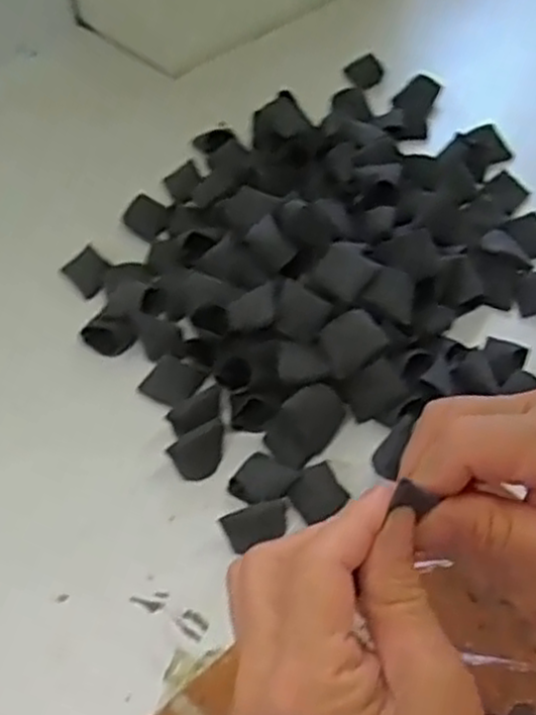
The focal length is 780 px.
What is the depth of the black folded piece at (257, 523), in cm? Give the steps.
Opposite edges: (225, 536), (288, 508)
Physical span ≈ 4.3 cm
Apparent span = √((288 - 225)² + (536 - 508)²) = 69 px
Distance from the camera = focal length × physical span / apparent span = 780 × 4.3 / 69 = 48.6 cm
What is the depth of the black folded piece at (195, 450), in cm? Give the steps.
Opposite edges: (168, 456), (224, 427)
Physical span ≈ 4.2 cm
Apparent span = √((224 - 168)² + (456 - 427)²) = 63 px
Distance from the camera = focal length × physical span / apparent span = 780 × 4.2 / 63 = 52.0 cm
